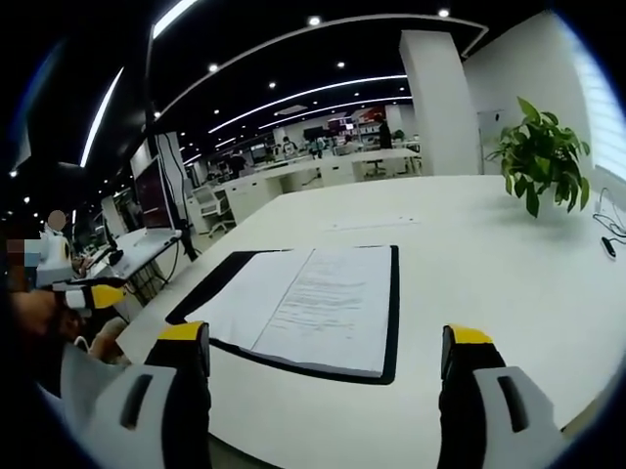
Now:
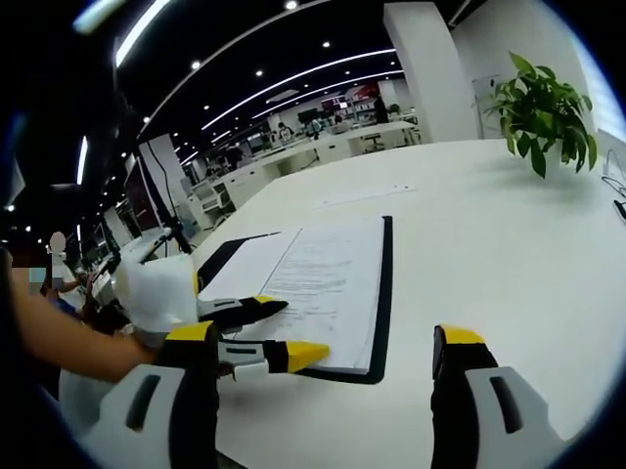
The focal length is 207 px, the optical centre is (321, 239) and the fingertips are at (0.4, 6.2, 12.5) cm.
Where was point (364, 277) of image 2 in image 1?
[376, 297]
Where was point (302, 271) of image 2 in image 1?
[319, 288]
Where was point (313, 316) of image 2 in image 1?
[332, 327]
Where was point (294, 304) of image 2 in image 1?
[313, 316]
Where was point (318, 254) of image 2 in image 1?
[332, 274]
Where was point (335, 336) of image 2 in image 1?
[353, 344]
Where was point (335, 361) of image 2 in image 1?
[353, 364]
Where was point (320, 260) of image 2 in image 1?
[335, 280]
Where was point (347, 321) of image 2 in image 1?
[364, 333]
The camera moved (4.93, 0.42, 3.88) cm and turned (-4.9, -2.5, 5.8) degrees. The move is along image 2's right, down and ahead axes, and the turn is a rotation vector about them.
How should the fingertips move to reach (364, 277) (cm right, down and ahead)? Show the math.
Match in image 1: (376, 297)
Lens distortion: too large to triangulate
Depth ≈ 27.2 cm
Right of the camera = (x - centre x) × depth / focal length = (364 - 321) × 27.2 / 207 = 5.7 cm
Down from the camera = (y - centre y) × depth / focal length = (277 - 239) × 27.2 / 207 = 5.0 cm
From the fingertips = (right, down, depth) - fingertips = (5.7, 5.0, 27.2) - (0.4, 6.2, 12.5) = (5.3, -1.2, 14.7) cm
Between the fingers? no
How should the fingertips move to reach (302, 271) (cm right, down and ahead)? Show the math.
Match in image 1: (319, 288)
Lens distortion: small
With the camera's turn undone = (319, 288) rotated by (4.9, 2.5, -5.8) degrees = (332, 269)
Disparity in x = 332 - 302 = 30 px
Pixels from centre = 332 - 321 = 11 px
Depth = (focal length × move right - pixels from centre × move ahead) / disparity = (207 × 4.93 - 11 × 3.88) / 30 = (1020.51 - 42.68) / 30 = 977.83 / 30 = 32.6 cm
Right of the camera = (x - centre x) × depth / focal length = (302 - 321) × 32.6 / 207 = -3.0 cm
Down from the camera = (y - centre y) × depth / focal length = (271 - 239) × 32.6 / 207 = 5.0 cm
From the fingertips = (right, down, depth) - fingertips = (-3.0, 5.0, 32.6) - (0.4, 6.2, 12.5) = (-3.4, -1.2, 20.1) cm
Between the fingers? no
